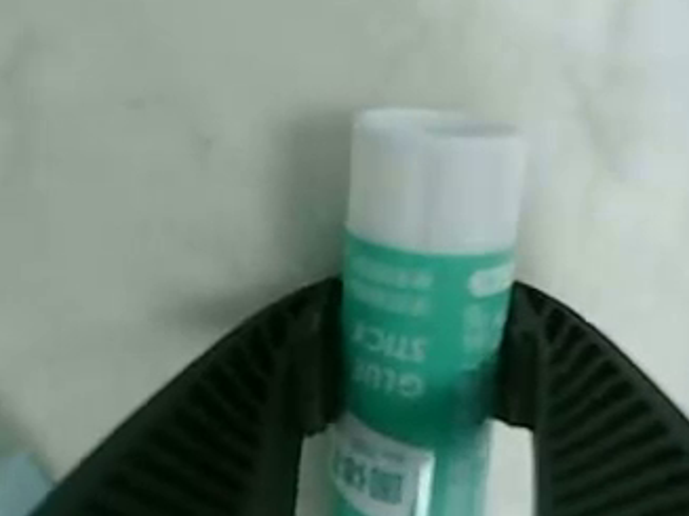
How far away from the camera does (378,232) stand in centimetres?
12.3

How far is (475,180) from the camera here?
118 mm

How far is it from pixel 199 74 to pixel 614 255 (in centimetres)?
6.5

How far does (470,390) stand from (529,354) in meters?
0.01

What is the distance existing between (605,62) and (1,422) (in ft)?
0.33

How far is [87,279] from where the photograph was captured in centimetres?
13.8

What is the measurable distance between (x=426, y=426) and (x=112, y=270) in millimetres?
49

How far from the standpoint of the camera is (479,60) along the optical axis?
0.421ft

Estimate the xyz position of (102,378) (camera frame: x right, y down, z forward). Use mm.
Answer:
(-34, 17, 142)

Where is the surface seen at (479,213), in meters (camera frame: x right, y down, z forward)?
(0.017, -0.006, 0.120)

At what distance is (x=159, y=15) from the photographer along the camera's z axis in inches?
4.99

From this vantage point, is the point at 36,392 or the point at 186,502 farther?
the point at 36,392

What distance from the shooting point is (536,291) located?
0.13 metres

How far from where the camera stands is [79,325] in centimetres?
14.0

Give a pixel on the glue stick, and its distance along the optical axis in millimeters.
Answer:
[437,211], 119 millimeters

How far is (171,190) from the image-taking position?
133 mm
